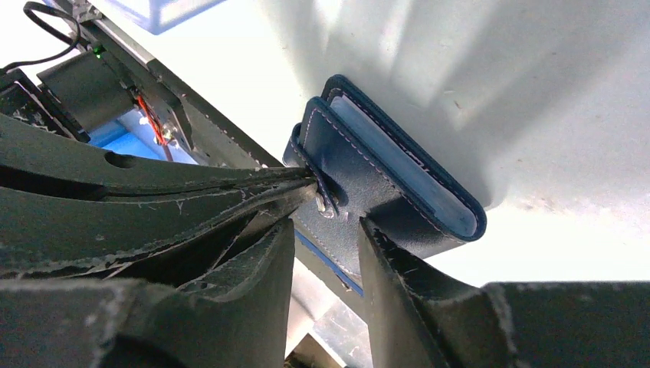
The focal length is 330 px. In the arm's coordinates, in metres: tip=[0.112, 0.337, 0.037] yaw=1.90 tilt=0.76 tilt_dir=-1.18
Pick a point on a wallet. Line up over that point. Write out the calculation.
Wallet: pixel (385, 183)
Where the gripper would land: (342, 209)
Error right in the image ≈ 0.018 m
Error up in the image ≈ 0.035 m
Image right, in the arm's axes = (cos(yaw), sin(yaw)) = (cos(1.90), sin(1.90)) = (-0.323, 0.946)
Image up, in the arm's axes = (-sin(yaw), cos(yaw)) = (-0.946, -0.323)
Move = error right × image right + error up × image up = 0.018 × (-0.323, 0.946) + 0.035 × (-0.946, -0.323) = (-0.039, 0.006) m
Target = tip + move = (0.112, 0.337) + (-0.039, 0.006) = (0.073, 0.343) m
Distance to move = √((-0.039)² + 0.006²) = 0.039 m
Lined up before moving (within 0.02 m)? 0.039 ≥ 0.02, so no
